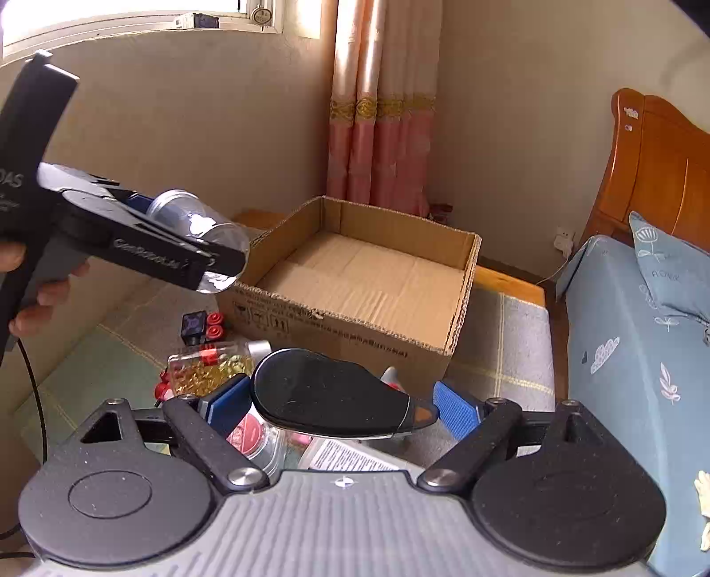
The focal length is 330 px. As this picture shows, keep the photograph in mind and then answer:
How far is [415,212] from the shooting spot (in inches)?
45.05

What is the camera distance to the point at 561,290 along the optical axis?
1099mm

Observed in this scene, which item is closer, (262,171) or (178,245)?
(178,245)

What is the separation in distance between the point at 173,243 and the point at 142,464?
10.7 centimetres

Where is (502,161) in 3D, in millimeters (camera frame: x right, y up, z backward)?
(649, 581, -1141)

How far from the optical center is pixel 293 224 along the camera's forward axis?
0.45 m

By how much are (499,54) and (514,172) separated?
0.50 meters

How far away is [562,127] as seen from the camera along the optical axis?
933 millimetres

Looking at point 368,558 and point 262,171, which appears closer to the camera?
point 368,558

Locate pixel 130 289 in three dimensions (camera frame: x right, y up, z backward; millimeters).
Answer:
(-306, 23, -406)

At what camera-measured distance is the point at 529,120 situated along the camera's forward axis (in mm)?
989

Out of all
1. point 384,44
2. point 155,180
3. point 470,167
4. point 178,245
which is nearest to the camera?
point 178,245

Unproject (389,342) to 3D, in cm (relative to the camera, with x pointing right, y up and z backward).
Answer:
(3.8, -3.2, -27.3)

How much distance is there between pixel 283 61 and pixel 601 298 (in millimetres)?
1039

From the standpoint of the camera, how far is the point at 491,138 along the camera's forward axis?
1104 mm

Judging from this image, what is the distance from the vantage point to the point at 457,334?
0.28 meters

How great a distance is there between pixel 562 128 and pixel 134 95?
1355 mm

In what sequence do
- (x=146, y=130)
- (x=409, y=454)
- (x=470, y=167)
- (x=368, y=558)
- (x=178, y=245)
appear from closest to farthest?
(x=368, y=558)
(x=178, y=245)
(x=409, y=454)
(x=146, y=130)
(x=470, y=167)

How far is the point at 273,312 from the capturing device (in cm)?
31.4

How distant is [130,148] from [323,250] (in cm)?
31.2

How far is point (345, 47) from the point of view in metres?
0.56

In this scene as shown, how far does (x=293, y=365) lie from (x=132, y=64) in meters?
0.42

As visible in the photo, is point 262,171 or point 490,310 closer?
point 490,310
